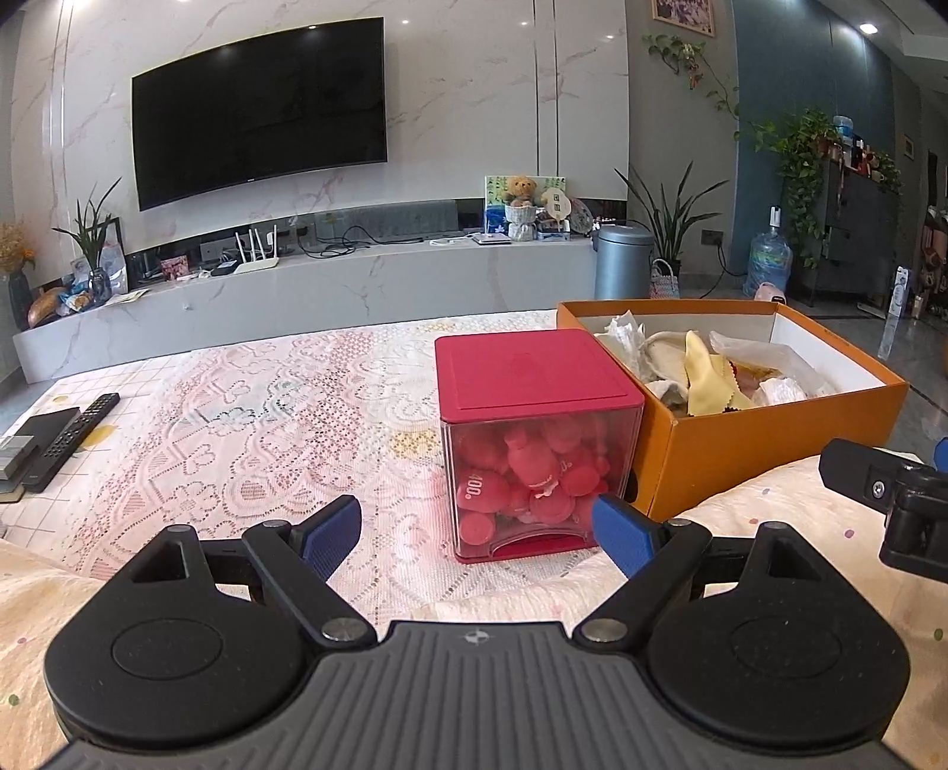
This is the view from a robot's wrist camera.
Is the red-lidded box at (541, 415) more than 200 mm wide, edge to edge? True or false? False
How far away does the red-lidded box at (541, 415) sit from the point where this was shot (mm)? 235 mm
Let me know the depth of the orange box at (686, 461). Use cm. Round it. 24 cm
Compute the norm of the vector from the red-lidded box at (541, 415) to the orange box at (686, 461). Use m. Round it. 0.09 m
